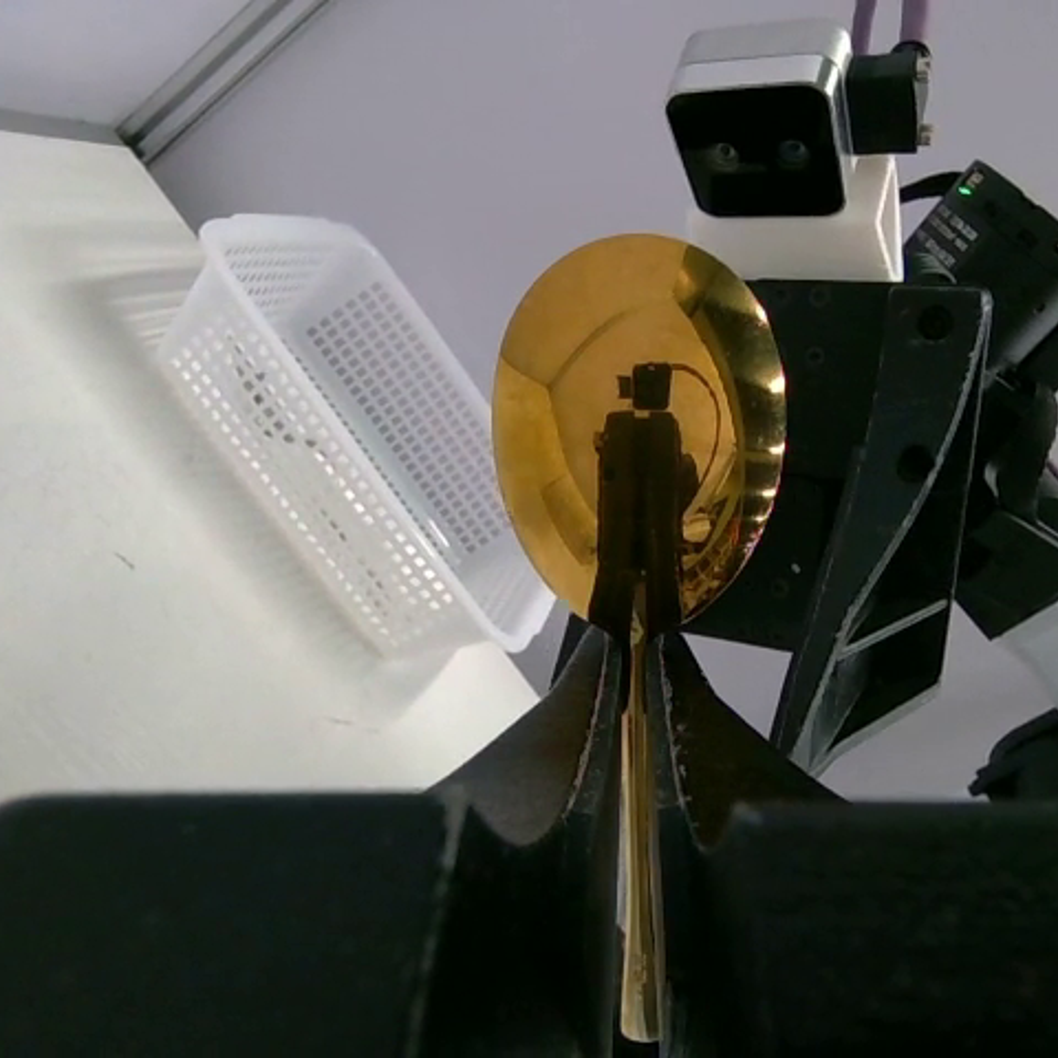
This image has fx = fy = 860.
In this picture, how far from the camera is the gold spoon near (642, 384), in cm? 11.1cm.
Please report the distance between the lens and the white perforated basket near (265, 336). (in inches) 22.0in.
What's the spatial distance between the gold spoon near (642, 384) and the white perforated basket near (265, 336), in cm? 52.2cm.
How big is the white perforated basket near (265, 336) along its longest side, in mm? 353mm.
